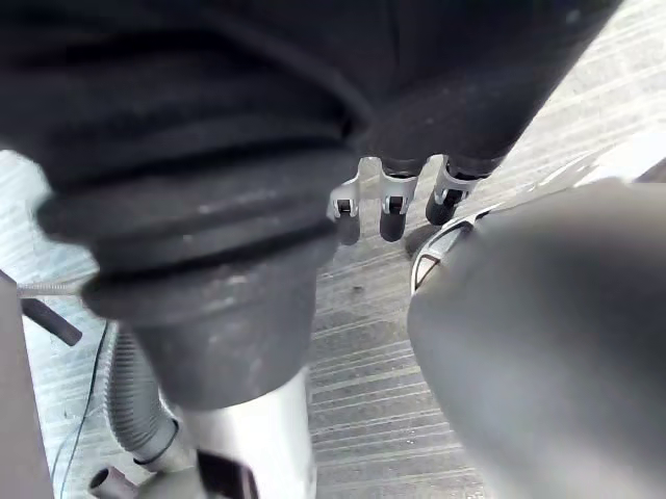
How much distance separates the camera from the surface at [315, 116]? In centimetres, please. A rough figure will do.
around 6 centimetres
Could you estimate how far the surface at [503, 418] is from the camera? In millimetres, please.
around 65 millimetres
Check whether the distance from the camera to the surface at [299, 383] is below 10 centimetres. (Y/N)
Y
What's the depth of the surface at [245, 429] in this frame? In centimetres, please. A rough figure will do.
around 6 centimetres
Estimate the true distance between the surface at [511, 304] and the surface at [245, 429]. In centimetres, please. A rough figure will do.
around 6 centimetres
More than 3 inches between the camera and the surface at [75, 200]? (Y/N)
N
